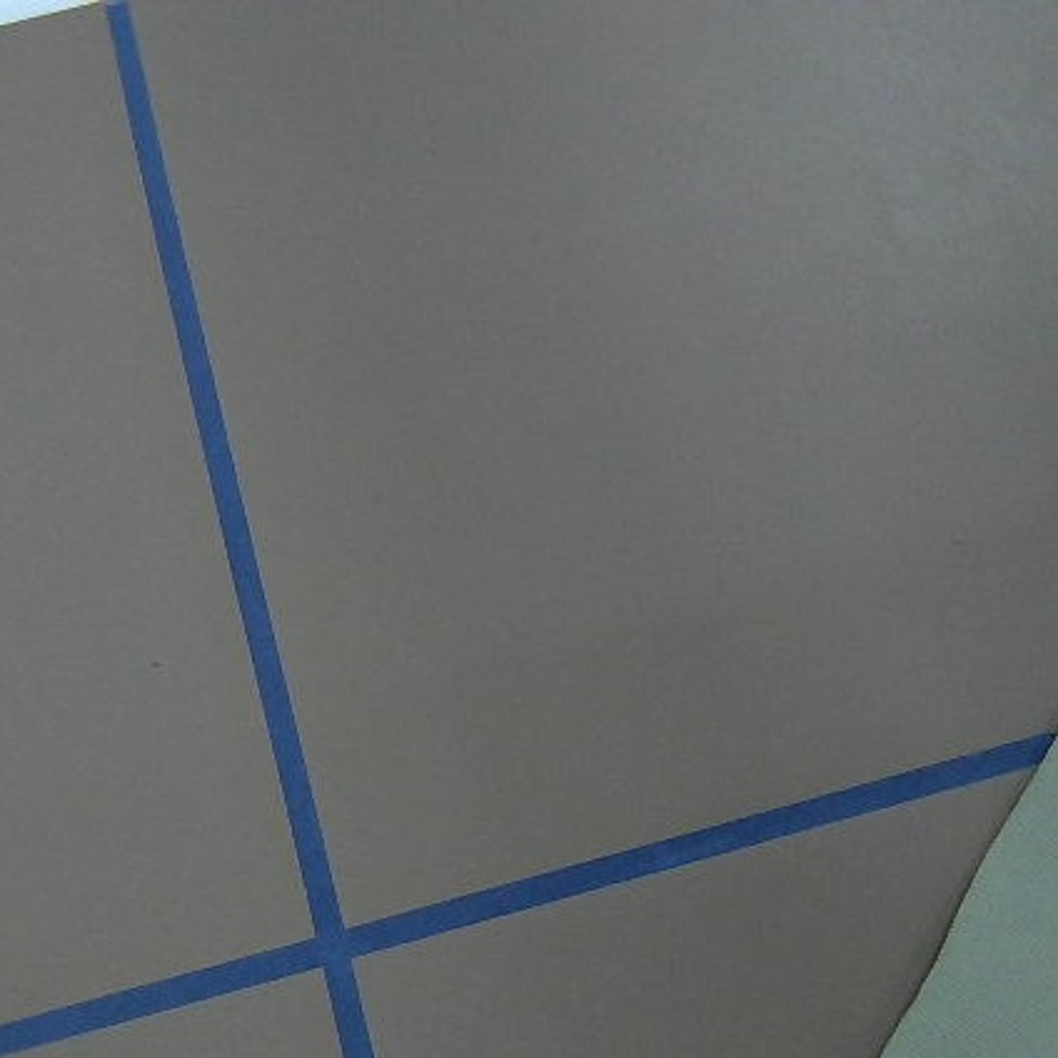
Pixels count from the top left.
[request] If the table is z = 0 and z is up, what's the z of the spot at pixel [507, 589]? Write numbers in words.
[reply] zero centimetres
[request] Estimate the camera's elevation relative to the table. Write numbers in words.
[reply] forty-one centimetres
